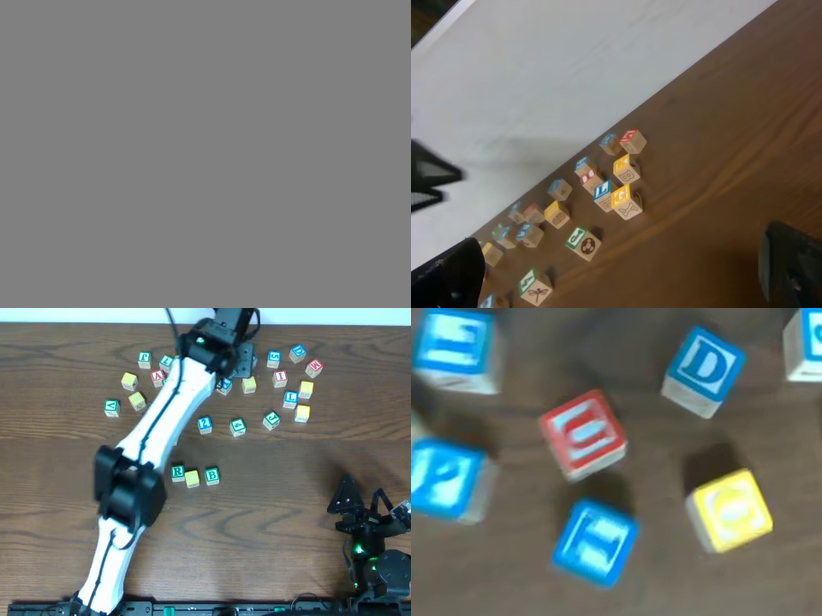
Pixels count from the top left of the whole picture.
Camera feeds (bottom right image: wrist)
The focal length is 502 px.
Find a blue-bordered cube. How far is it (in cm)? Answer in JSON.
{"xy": [593, 541], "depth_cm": 22.1}
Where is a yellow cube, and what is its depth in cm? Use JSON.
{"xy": [732, 508], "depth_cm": 23.3}
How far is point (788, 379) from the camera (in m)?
0.28
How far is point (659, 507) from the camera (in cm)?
25.9
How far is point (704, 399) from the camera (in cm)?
24.3
